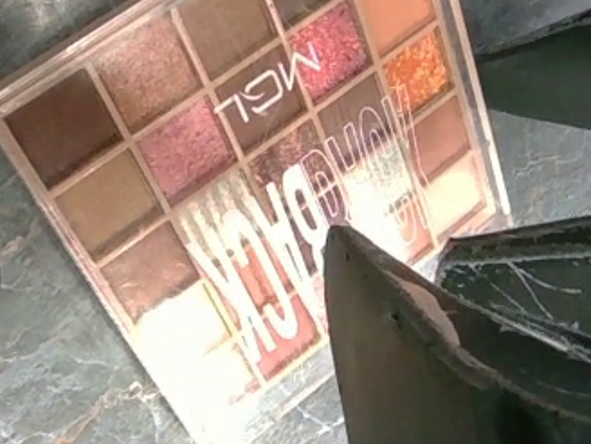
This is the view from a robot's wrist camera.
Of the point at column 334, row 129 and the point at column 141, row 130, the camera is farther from the point at column 334, row 129.
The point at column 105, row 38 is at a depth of 14.3 cm.
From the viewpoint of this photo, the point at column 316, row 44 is 17.3 cm away.
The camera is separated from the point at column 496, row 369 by 8.9 cm.
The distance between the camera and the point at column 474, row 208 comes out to 22.5 cm.
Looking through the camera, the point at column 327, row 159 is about 18.8 cm away.
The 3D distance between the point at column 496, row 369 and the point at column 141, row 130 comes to 9.1 cm.
